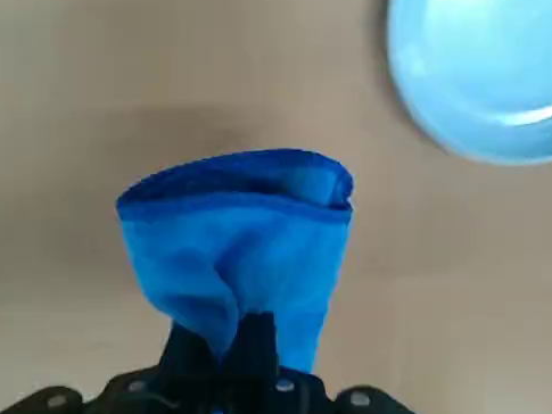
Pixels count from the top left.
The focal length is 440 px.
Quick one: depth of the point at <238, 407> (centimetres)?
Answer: 11.0 centimetres
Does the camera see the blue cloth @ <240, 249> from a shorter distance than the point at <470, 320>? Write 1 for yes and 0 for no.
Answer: 1
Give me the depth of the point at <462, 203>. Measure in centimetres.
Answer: 35.4 centimetres
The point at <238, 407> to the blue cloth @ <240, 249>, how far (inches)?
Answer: 1.9 inches
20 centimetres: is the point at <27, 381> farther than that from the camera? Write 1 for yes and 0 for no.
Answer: 1
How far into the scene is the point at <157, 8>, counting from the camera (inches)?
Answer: 11.2 inches
